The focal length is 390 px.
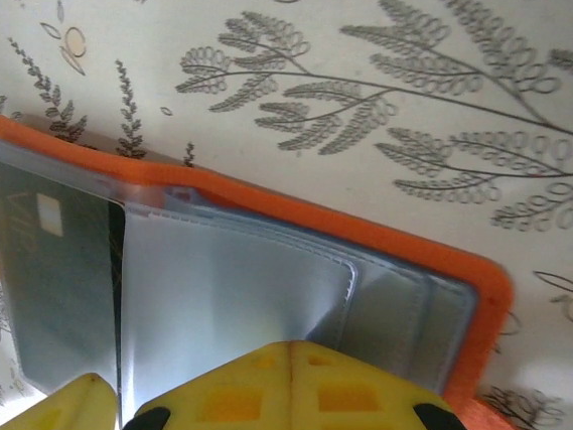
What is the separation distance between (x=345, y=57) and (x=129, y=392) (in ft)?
0.366

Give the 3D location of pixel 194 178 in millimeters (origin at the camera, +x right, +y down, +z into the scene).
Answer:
(-22, -9, 95)

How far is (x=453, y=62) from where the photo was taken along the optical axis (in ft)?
0.214

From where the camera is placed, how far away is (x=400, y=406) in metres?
0.063

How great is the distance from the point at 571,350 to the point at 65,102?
5.29 inches

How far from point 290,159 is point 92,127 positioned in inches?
2.44

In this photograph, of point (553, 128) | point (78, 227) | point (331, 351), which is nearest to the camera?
point (553, 128)

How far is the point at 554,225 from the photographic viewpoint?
0.066m

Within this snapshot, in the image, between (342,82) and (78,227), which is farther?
(78,227)

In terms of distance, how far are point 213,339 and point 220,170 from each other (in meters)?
0.043

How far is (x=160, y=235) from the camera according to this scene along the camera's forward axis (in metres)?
0.095

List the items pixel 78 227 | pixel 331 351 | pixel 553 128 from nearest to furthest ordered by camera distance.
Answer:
pixel 553 128 → pixel 331 351 → pixel 78 227

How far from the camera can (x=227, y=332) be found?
9.8 cm

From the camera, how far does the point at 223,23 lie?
8.2 centimetres

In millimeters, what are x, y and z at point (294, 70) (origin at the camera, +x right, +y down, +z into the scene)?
(2, -29, 78)

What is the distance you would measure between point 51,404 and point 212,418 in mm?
41

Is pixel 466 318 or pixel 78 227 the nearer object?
pixel 466 318

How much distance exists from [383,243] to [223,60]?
0.169 feet

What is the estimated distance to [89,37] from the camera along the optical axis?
9.9cm

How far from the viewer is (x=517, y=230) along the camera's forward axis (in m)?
0.069

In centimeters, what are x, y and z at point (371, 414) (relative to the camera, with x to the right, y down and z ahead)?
(1.3, 3.1, 6.1)

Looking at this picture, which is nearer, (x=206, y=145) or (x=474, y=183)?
(x=474, y=183)

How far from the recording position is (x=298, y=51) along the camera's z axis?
0.076 metres
